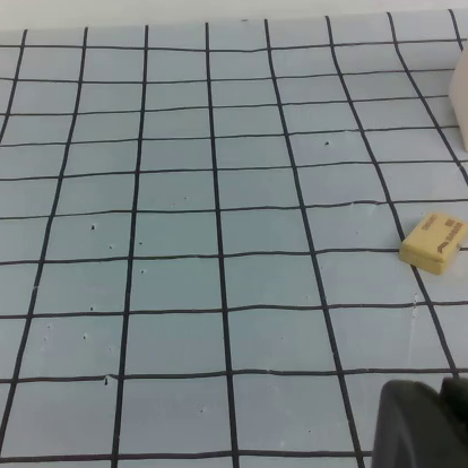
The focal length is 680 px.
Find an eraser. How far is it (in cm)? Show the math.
Location: (431, 245)
Edges: (414, 229), (456, 254)
Size in the image = √((456 - 414)² + (254 - 229)²) = 49 px
Actual size ≈ 2.4 cm
Distance = focal length · actual size / size in the image = 680 · 2.4 / 49 = 33.3 cm
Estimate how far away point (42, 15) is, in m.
0.574
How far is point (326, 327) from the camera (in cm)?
32.8
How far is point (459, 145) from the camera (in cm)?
43.5
